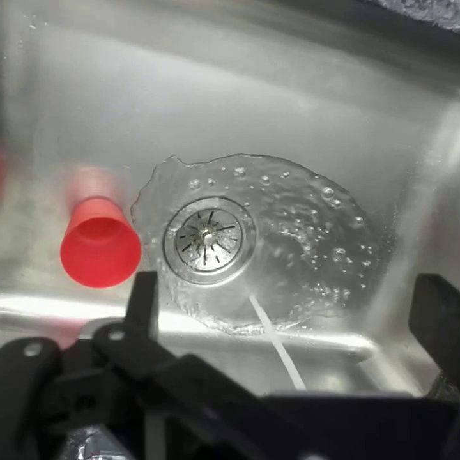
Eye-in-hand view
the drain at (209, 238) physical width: 110 mm
